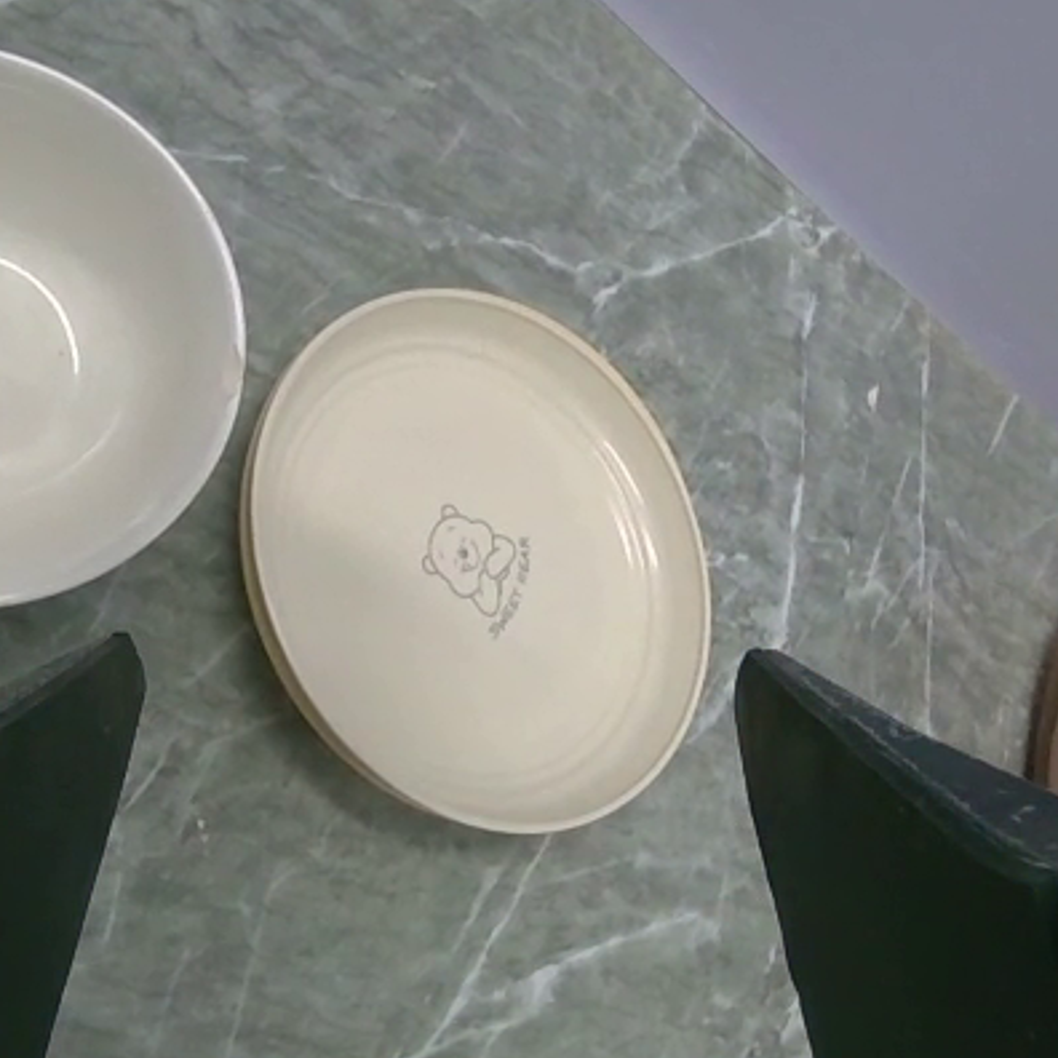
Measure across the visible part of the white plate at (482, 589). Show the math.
Physical span: about 19.6 cm
Edge pixels: (434, 292), (517, 831)
Span in the image = sqrt((517 - 434)^2 + (831 - 292)^2) = 545 px
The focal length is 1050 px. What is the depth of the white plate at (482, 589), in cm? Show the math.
Depth = focal length * physical span / span in the image = 1050 * 19.6 / 545 = 37.8 cm
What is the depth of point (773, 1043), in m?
0.434
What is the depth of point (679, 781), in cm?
43.9
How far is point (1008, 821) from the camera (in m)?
0.084
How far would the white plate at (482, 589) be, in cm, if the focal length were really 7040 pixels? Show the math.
Depth = focal length * physical span / span in the image = 7040 * 19.6 / 545 = 253.2 cm
